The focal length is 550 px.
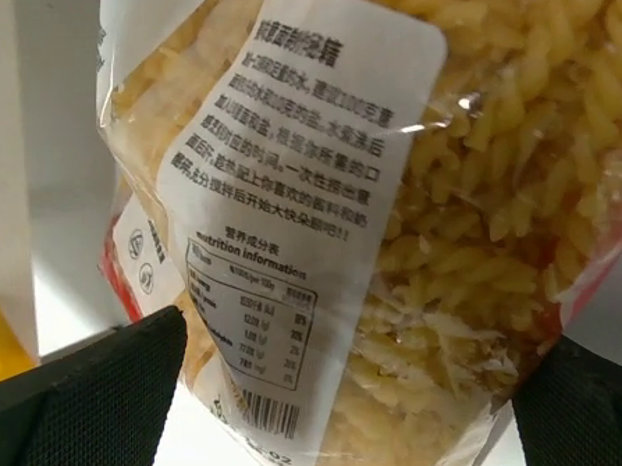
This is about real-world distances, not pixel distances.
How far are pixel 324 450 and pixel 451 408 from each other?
0.102ft

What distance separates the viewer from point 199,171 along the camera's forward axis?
10.4 centimetres

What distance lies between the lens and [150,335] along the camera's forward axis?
0.128 metres

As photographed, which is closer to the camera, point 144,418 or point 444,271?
point 444,271

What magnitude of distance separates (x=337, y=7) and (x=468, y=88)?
0.025m

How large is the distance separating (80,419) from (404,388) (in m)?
0.059

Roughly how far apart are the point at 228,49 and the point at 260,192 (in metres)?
0.029

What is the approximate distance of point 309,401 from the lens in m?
0.114

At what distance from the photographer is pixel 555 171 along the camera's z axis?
0.270 feet

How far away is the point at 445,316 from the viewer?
95 millimetres

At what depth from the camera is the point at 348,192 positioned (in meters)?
0.092

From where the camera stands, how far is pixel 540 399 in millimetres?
109

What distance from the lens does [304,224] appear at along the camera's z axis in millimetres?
96

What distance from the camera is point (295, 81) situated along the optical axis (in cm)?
9.2

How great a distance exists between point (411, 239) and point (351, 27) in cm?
3.6

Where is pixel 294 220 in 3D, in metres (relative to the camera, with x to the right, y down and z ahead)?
(-0.003, -0.002, 0.097)

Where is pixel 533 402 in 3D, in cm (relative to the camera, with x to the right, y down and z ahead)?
(4.8, 3.7, 11.3)

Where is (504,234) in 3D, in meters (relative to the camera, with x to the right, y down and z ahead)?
(0.032, 0.000, 0.087)

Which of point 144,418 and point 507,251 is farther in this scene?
point 144,418

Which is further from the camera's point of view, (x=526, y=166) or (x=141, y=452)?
(x=141, y=452)

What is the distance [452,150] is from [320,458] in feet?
0.247
